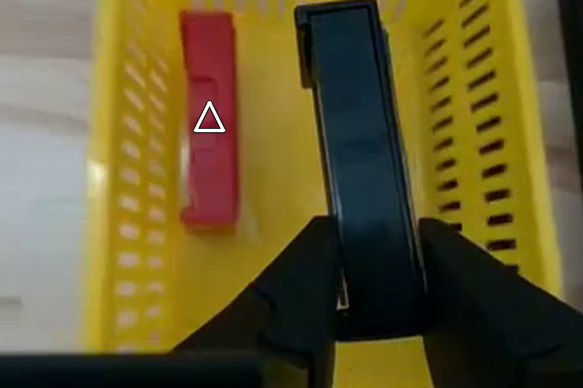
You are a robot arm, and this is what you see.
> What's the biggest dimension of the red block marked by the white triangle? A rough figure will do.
6 cm
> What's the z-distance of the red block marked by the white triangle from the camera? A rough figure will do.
15 cm
